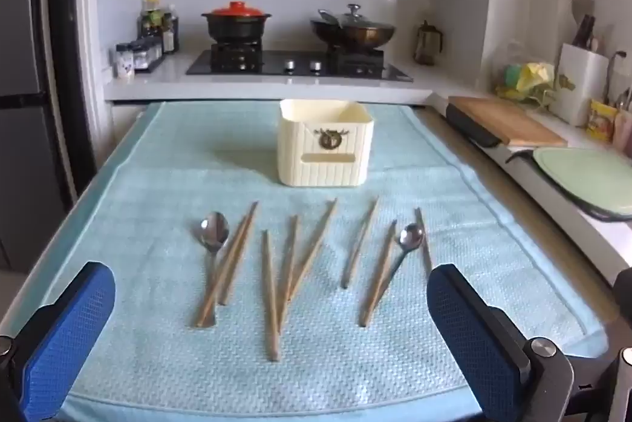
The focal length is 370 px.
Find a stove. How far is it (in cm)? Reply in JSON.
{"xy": [242, 58], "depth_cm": 128.8}
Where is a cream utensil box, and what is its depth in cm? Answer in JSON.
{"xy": [323, 137], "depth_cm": 63.1}
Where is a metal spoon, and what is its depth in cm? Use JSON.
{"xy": [212, 230], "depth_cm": 53.0}
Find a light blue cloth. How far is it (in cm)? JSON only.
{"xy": [158, 378], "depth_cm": 32.1}
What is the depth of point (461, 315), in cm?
8.4
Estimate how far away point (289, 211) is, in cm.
60.7
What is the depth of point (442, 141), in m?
0.892
